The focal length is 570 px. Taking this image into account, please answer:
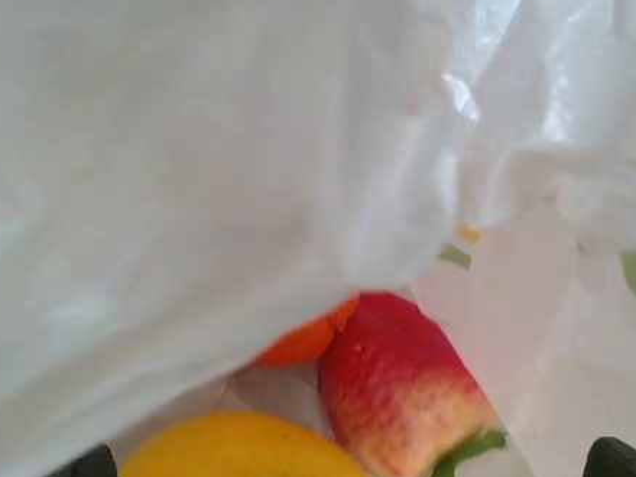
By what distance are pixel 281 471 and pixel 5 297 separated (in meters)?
0.11

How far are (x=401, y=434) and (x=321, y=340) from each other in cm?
3.9

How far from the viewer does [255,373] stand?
0.19 meters

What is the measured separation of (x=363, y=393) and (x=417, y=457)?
0.083ft

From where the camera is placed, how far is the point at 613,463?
8.0 cm

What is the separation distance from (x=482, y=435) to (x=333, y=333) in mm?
62

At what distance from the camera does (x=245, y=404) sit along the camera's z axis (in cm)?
18.7

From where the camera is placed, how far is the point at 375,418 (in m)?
0.17

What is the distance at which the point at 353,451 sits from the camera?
0.577 feet

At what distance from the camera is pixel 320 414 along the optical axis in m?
0.19

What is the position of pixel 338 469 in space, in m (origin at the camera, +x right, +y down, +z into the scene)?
(0.005, 0.060, 0.143)

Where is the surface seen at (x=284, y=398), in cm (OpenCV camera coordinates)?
(-1.2, 5.5, 19.3)

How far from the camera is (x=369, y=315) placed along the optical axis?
0.19 metres

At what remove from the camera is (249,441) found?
0.455 ft

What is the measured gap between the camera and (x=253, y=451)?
0.14 metres

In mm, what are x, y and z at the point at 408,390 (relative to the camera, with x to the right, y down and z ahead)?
(28, 47, 171)
